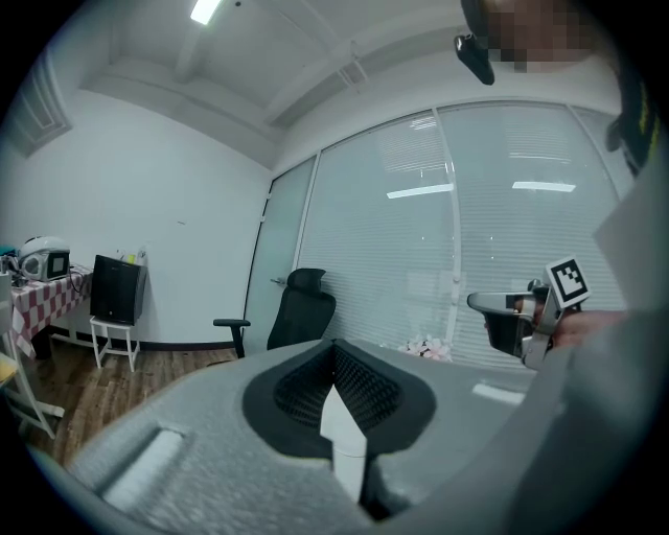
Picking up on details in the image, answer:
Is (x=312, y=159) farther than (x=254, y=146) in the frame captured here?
No

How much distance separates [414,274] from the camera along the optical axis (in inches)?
29.26

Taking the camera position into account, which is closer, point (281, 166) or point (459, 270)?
point (459, 270)

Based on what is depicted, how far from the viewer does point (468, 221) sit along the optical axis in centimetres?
60.6

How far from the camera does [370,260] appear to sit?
2.978 ft

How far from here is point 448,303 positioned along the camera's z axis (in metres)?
0.615

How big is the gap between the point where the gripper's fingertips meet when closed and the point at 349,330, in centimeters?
87.3

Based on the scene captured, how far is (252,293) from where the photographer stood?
1755 millimetres

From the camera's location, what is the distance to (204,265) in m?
1.475

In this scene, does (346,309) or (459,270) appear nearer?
(459,270)

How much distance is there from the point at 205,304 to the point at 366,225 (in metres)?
1.885

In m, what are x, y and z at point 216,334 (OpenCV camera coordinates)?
(-1.416, 0.858, 1.574)

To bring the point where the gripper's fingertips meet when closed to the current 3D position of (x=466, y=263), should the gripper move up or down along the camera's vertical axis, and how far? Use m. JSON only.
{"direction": "up", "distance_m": 0.057}

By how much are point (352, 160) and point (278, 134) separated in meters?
1.921

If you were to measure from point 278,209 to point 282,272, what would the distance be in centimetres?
77.3

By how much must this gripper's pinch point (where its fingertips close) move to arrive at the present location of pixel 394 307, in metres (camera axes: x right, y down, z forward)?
(0.311, 0.171, 0.665)

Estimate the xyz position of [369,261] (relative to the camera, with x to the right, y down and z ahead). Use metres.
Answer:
(0.212, -0.017, 0.912)

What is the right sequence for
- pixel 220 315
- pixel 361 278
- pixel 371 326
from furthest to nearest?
pixel 220 315
pixel 361 278
pixel 371 326

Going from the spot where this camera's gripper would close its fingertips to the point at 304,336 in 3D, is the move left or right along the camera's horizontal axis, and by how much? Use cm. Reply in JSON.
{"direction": "left", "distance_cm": 17.4}

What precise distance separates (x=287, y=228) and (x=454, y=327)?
1.481 m

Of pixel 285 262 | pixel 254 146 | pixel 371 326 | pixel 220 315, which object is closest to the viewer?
pixel 371 326

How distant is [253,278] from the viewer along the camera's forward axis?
178.9 centimetres

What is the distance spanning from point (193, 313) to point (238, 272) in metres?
0.722

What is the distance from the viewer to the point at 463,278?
0.591 meters

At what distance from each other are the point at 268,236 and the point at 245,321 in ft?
3.432

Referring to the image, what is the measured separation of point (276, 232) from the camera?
1.623 metres

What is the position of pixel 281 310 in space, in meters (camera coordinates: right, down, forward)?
(-0.373, 0.335, 1.088)
